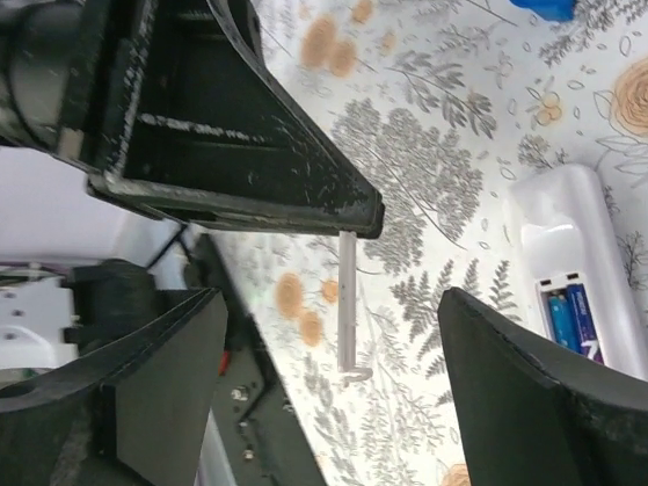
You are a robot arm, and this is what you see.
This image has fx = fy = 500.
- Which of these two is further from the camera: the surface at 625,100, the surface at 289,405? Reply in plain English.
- The surface at 289,405, it's more distant.
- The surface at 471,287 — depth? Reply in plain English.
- I'd estimate 29.9 cm.
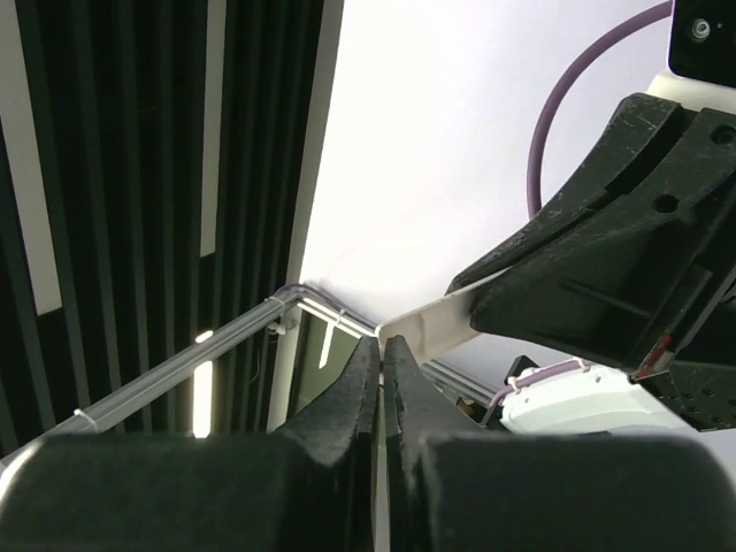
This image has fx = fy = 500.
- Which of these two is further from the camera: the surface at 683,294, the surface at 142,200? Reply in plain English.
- The surface at 142,200, it's more distant.
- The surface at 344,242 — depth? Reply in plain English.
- I'd estimate 95.5 cm.
